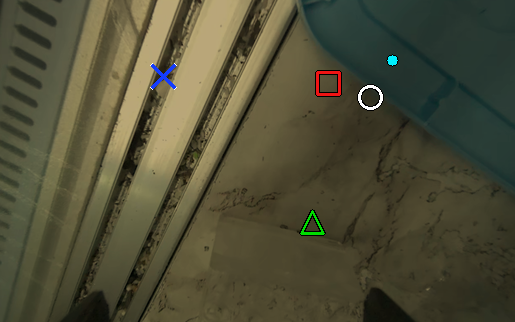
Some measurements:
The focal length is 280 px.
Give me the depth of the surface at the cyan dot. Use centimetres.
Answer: roughly 12.9 centimeters
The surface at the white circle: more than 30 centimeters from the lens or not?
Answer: no
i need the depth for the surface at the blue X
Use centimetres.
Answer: roughly 13.8 centimeters
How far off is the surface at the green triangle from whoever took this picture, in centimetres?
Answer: roughly 16.9 centimeters
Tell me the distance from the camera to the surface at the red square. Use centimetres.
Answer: roughly 13.9 centimeters
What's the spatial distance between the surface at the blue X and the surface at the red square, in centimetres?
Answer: roughly 8.2 centimeters
